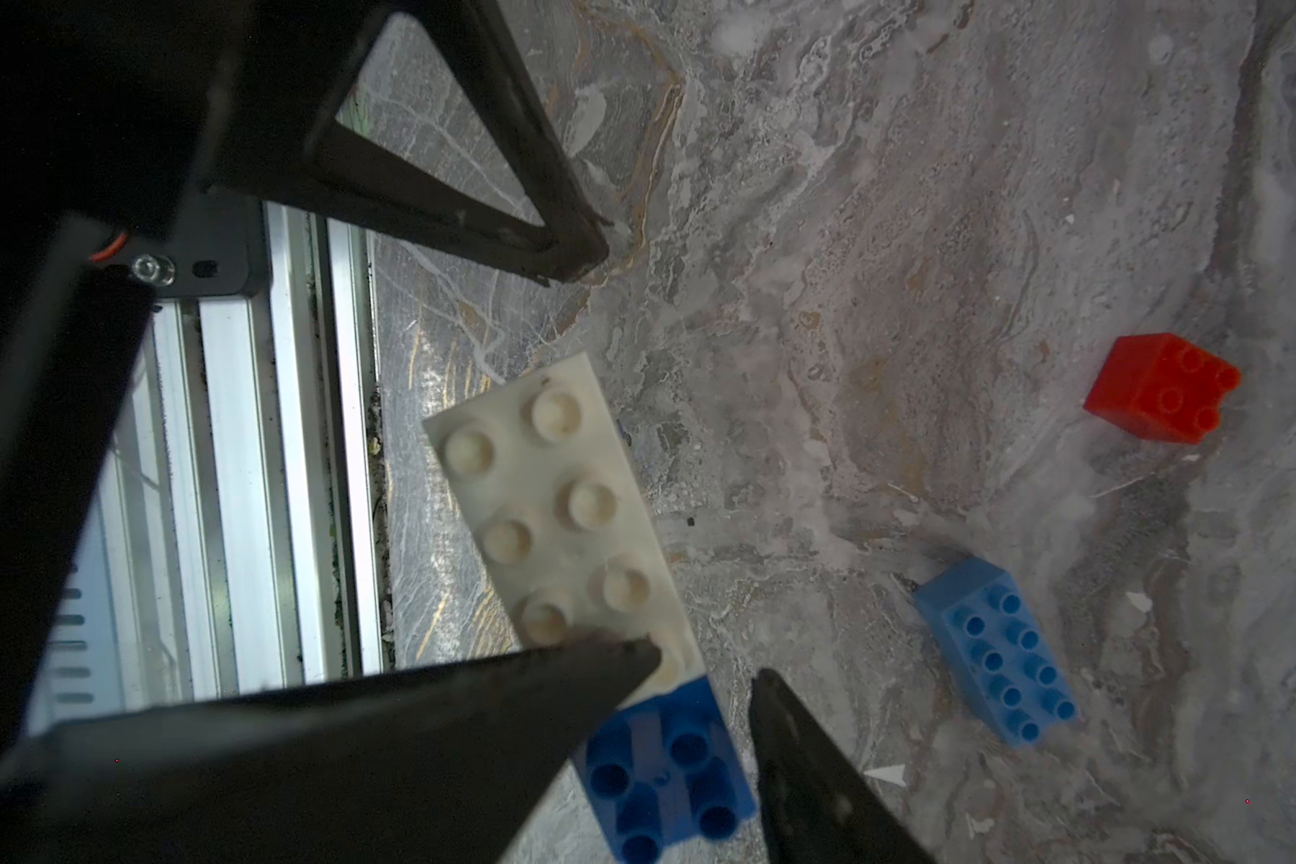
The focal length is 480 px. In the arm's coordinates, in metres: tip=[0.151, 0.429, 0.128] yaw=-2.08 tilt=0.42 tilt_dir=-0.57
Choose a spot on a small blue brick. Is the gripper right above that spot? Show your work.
Small blue brick: at (1008, 676)
Spot straight below the gripper: (615, 537)
Error right in the image ≈ 0.163 m
Error up in the image ≈ -0.050 m
Image right, in the arm's axes = (cos(yaw), sin(yaw)) = (cos(-2.08), sin(-2.08)) = (-0.487, -0.873)
Image up, in the arm's axes = (-sin(yaw), cos(yaw)) = (0.873, -0.487)
Move = error right · image right + error up · image up = 0.163 · (-0.487, -0.873) + (-0.050) · (0.873, -0.487) = (-0.123, -0.118) m
Target = tip + move = (0.151, 0.429) + (-0.123, -0.118) = (0.028, 0.311) m
Length of the move = √((-0.123)² + (-0.118)²) = 0.170 m
Lined up (within 0.02 m)? 0.170 ≥ 0.02, so no
